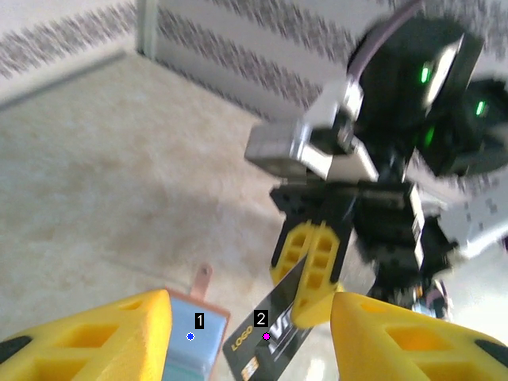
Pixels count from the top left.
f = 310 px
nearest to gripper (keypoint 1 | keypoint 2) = keypoint 2
